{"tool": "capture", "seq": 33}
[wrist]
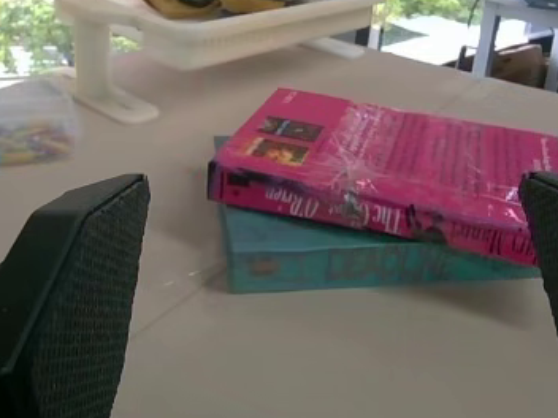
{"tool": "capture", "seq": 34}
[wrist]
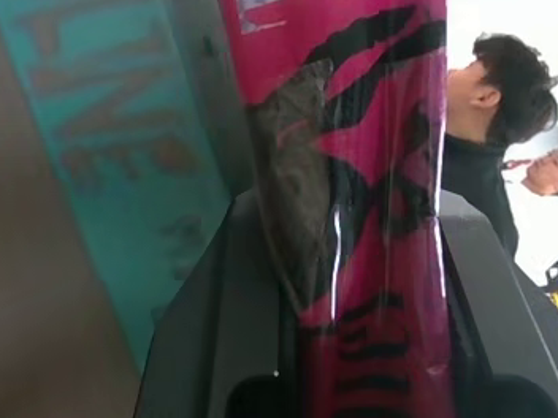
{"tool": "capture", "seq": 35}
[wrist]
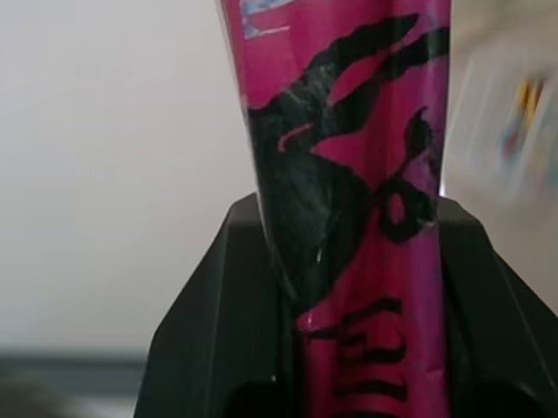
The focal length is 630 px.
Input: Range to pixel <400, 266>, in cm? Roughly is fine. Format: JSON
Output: {"answer_cm": 6}
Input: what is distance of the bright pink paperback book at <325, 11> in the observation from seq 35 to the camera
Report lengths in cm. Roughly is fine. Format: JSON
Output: {"answer_cm": 6}
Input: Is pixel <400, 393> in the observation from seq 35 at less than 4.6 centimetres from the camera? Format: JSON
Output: {"answer": false}
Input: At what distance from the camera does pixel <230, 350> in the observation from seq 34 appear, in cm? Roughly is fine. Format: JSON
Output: {"answer_cm": 6}
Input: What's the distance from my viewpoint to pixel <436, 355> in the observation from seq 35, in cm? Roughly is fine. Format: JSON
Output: {"answer_cm": 6}
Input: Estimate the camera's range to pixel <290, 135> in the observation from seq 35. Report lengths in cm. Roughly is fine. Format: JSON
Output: {"answer_cm": 6}
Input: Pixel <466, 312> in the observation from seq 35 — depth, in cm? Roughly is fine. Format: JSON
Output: {"answer_cm": 7}
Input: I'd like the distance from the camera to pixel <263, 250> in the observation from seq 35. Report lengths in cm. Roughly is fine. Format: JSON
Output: {"answer_cm": 7}
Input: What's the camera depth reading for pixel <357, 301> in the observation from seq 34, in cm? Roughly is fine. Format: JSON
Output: {"answer_cm": 6}
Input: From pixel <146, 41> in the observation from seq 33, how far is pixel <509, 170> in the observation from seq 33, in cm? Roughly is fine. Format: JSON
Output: {"answer_cm": 33}
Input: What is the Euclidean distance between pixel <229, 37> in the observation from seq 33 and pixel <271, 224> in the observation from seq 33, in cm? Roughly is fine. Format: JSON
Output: {"answer_cm": 25}
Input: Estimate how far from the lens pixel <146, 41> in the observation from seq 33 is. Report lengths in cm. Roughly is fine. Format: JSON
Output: {"answer_cm": 56}
